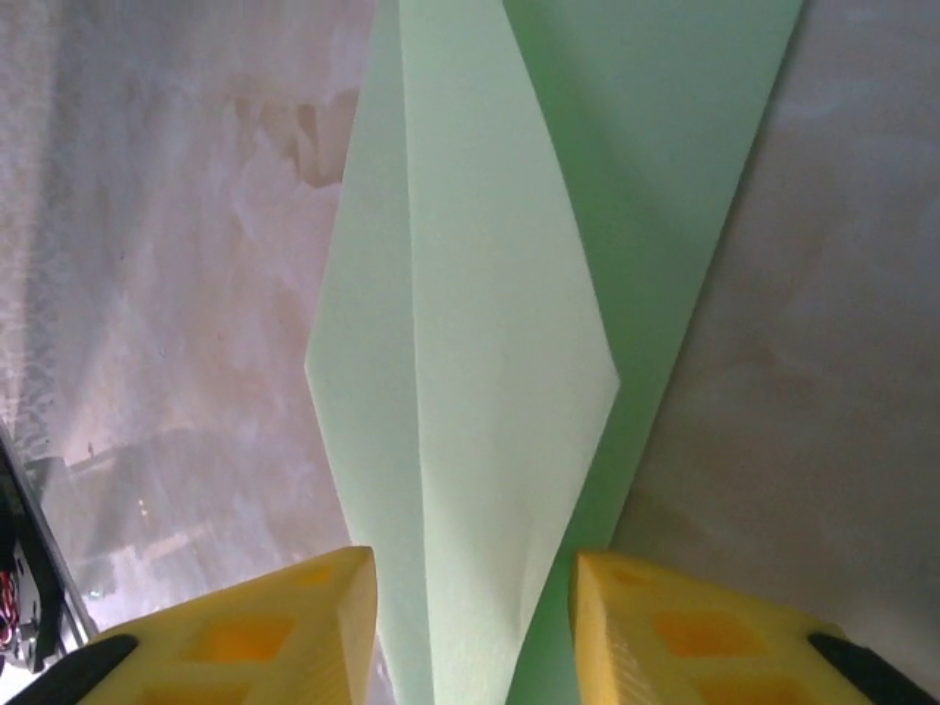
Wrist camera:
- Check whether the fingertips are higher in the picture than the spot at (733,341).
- No
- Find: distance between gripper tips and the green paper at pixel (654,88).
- Around 85mm
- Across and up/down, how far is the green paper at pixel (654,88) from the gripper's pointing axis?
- 30mm right, 71mm up
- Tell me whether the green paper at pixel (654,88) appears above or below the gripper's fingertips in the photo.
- Above
